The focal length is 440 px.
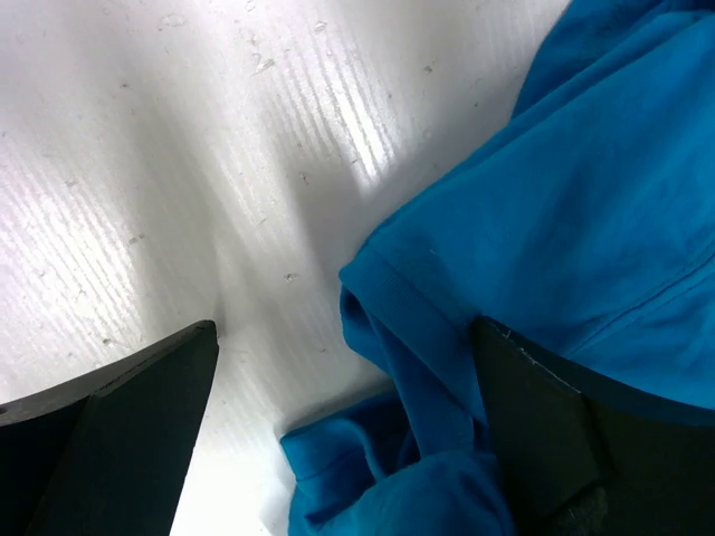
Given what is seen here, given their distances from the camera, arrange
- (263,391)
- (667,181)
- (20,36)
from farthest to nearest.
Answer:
1. (263,391)
2. (667,181)
3. (20,36)

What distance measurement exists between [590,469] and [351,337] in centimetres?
9.3

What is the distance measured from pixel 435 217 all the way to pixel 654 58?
76 millimetres

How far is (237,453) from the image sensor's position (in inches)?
6.93

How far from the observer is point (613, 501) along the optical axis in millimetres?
67

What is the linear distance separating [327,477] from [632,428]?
0.442ft

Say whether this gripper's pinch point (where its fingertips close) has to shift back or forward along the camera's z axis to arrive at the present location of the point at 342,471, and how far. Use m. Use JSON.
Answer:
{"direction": "forward", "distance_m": 0.023}

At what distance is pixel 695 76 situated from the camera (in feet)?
0.413

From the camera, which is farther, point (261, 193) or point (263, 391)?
point (263, 391)

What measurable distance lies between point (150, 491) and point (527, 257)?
122mm

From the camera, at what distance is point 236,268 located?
0.149 metres

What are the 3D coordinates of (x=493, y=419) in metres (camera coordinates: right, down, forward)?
(0.038, 0.043, 0.127)

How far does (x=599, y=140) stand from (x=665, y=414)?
93 mm

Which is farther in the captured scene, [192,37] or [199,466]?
[199,466]

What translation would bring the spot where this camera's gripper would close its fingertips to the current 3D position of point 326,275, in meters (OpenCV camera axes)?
(-0.007, -0.018, 0.010)

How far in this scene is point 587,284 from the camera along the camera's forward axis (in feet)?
0.476

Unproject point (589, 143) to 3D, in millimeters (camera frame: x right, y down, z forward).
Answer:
(69, -38, 131)

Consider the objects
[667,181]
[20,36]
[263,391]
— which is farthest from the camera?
[263,391]

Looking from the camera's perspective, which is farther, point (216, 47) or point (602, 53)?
point (602, 53)

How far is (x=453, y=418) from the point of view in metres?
0.152

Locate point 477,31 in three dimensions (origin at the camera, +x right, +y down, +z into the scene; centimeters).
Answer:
(3.8, -7.8, 14.3)

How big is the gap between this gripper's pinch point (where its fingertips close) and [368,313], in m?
0.014

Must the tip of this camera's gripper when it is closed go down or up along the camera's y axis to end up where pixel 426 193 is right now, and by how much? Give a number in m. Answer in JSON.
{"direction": "up", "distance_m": 0.043}

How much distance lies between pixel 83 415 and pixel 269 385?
94 millimetres

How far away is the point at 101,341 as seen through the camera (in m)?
0.146

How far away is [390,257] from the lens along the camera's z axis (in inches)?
5.42

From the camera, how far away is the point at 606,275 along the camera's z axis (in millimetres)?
145
